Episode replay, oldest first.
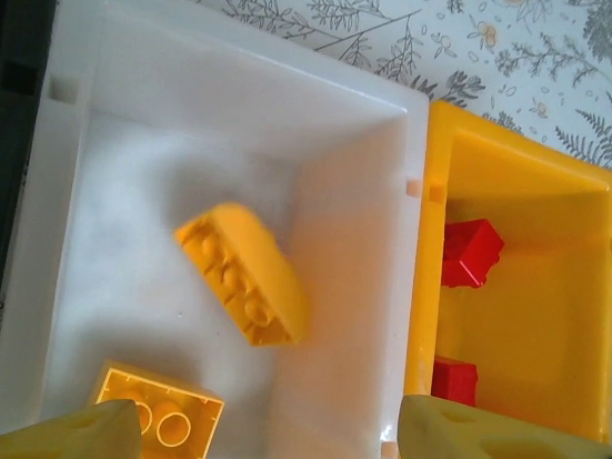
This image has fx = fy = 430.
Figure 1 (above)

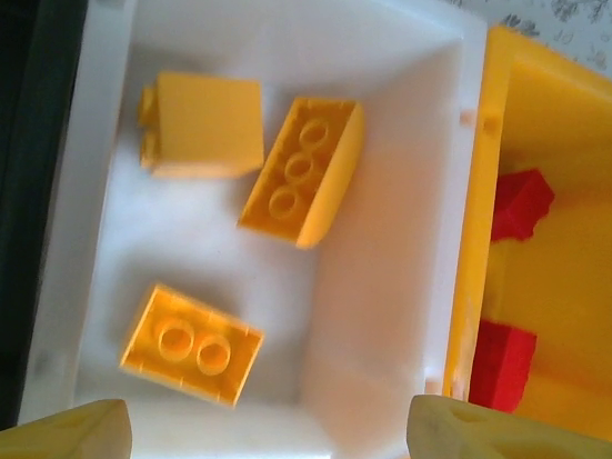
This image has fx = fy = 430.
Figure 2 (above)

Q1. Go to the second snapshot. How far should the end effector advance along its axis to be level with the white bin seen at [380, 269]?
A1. Roughly 7.5 cm.

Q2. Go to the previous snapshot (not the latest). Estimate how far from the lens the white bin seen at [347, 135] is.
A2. Roughly 16.8 cm.

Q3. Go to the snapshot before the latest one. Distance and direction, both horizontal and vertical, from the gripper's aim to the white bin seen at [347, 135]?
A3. Right: 3.1 cm; up: 4.2 cm.

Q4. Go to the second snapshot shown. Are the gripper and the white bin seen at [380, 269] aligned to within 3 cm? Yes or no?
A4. No.

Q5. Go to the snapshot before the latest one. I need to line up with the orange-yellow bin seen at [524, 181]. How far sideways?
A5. Right: 11.8 cm.

